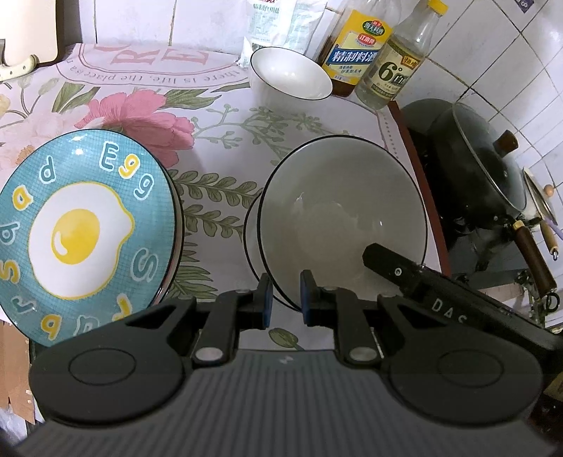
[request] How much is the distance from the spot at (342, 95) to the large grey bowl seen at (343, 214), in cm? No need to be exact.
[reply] That's roughly 30cm.
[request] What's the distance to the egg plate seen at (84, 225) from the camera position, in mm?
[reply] About 188mm.
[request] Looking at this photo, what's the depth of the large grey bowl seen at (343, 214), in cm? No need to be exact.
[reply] I'd estimate 20cm.
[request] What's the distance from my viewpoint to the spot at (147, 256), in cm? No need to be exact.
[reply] Roughly 19cm.
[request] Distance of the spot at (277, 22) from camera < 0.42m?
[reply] yes
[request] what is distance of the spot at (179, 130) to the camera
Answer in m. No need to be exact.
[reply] The depth is 0.28m.
